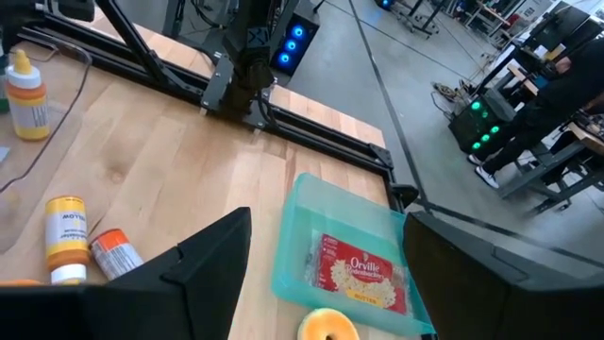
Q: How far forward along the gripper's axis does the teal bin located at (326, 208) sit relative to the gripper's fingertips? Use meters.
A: 0.381
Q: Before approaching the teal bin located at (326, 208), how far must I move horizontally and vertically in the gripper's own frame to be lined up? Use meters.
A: 0.033 to the right and 0.198 down
